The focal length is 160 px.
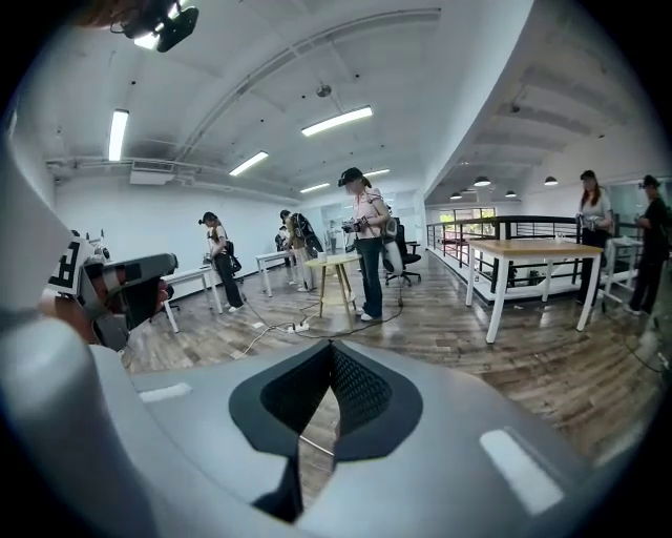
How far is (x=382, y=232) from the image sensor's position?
1466 millimetres

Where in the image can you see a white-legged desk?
[525, 253]

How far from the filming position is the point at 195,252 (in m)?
3.266

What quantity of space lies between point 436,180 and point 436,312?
11.570 ft

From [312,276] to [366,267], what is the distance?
1.453m

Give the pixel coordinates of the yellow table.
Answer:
(334, 264)

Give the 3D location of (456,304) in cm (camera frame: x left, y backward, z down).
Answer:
(-142.9, -154.9, 47.2)

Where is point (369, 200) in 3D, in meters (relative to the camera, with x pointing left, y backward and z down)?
(-0.328, -1.395, -0.592)

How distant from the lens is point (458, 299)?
1.623 metres

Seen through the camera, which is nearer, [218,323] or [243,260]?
[218,323]

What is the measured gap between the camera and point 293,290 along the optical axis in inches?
115.99

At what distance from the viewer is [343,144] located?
13.071ft

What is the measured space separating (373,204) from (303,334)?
1428mm

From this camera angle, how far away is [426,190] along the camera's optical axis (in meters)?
4.349

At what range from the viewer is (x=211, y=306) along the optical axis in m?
2.378

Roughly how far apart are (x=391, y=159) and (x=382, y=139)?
1318mm

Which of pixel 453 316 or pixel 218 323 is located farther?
pixel 218 323

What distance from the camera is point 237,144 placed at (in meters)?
2.993

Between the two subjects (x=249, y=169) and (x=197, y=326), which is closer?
(x=197, y=326)
